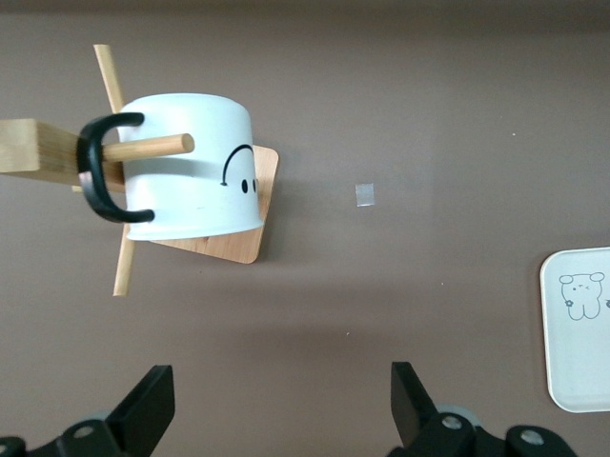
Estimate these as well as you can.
Prompt: Which direction and how far sideways to align the fingertips with the cup located at (191, 167)?
Response: It's 6.1 cm left.

Prompt: How far to go forward till I'm level with the cup located at (191, 167)?
Response: About 6.8 cm along the axis.

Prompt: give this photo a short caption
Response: white mug hanging on a wooden rack

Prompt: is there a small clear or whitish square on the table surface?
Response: yes, there is

Prompt: Give the up/down error between the gripper's forward axis and the cup located at (191, 167), measured in the wrist camera view.
Response: About 9.7 cm up.

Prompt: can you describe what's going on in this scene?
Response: a white mug with a black handle and a simple face drawn on it hangs from a peg on a wooden stand. a white tray with a cartoon animal drawing is partly visible on the right, and two black gripper fingers show at the bottom. everything sits over a plain brownish-grey surface.

